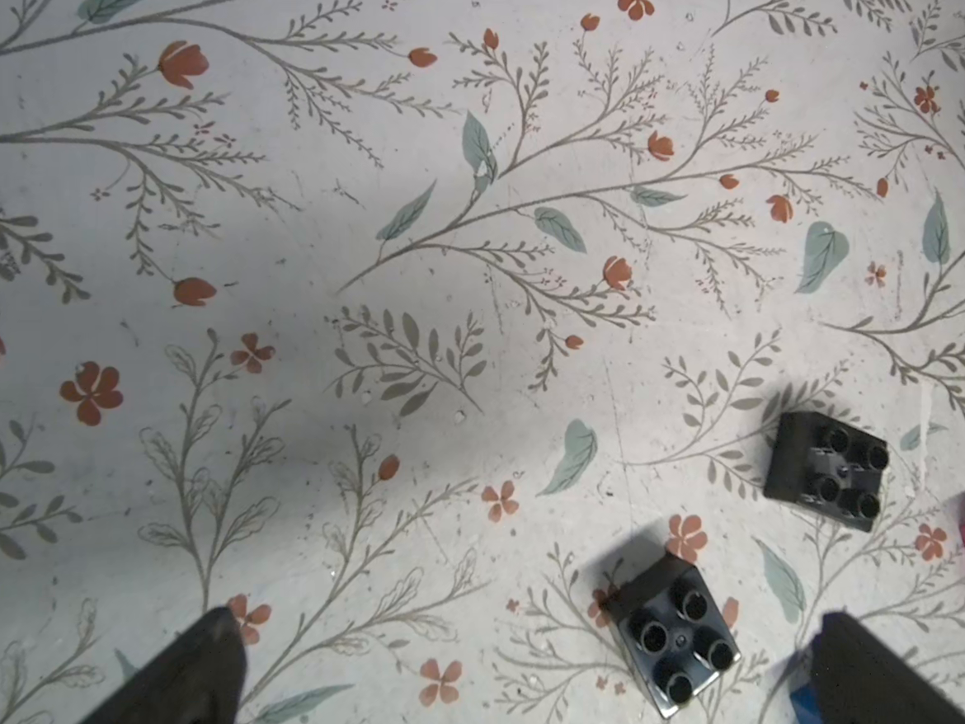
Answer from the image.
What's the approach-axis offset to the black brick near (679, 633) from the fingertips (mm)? 52 millimetres
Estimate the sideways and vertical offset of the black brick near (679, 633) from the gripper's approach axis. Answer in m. 0.043 metres to the right and 0.071 metres down
